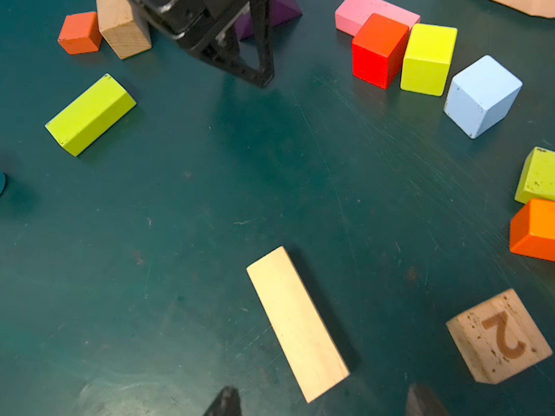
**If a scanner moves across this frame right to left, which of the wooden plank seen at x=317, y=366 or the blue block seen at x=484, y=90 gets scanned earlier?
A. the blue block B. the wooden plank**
A.

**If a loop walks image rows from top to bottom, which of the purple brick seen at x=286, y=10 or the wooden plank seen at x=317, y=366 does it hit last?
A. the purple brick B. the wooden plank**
B.

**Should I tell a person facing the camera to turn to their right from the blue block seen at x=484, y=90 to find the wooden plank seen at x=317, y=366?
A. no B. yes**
B.

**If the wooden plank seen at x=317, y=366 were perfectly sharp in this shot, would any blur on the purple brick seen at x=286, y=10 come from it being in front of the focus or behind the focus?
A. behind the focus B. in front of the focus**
A.

